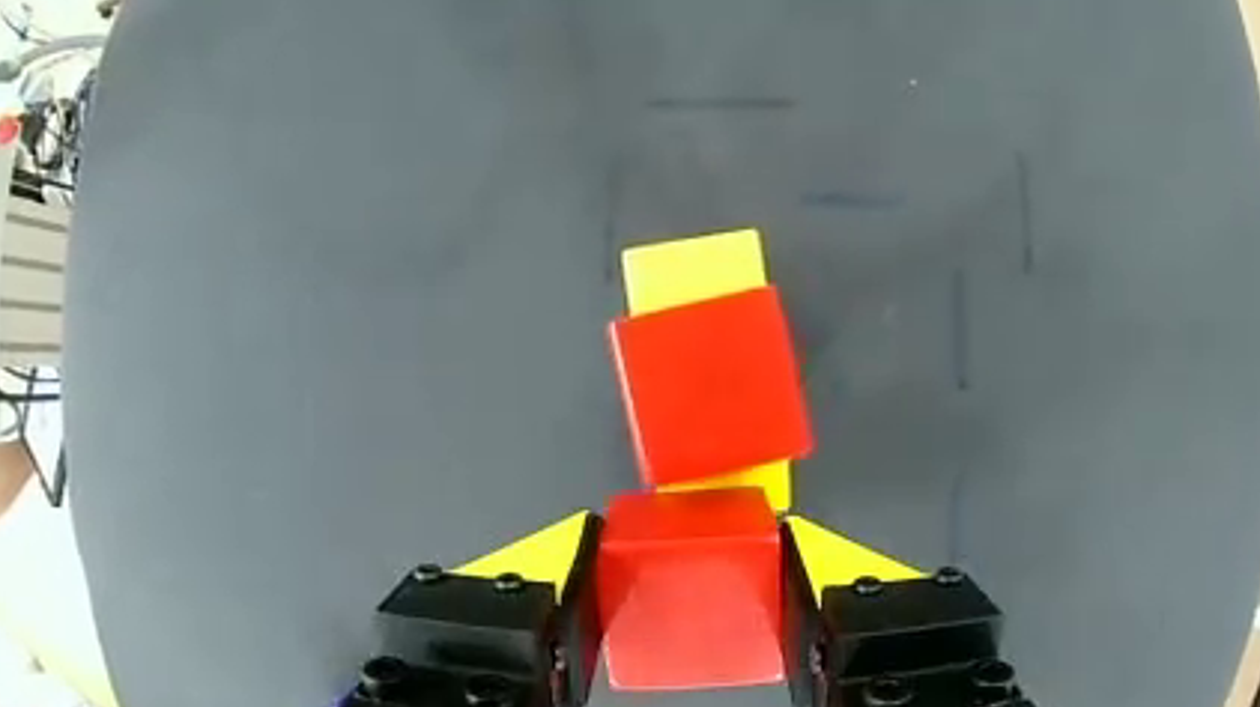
- Any idea how wide the seated red cube at 703,383 is in inches?
- 1.2 inches
- How far does the camera sit from the held red cube at 691,610 in inches?
- 3.7 inches
